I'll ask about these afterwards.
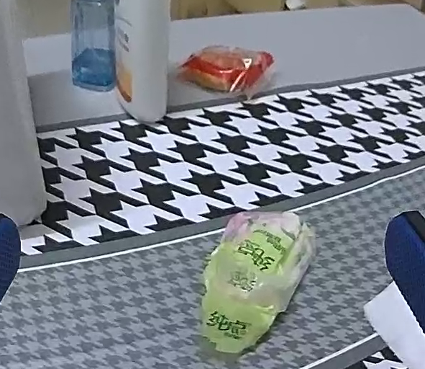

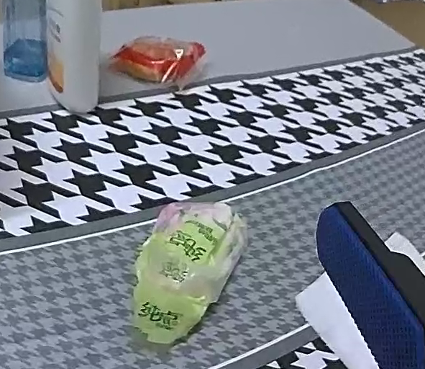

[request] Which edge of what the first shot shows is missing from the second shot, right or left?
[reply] Left.
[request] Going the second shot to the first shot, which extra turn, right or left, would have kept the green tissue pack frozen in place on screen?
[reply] Right.
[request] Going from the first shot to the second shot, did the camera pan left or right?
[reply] Right.
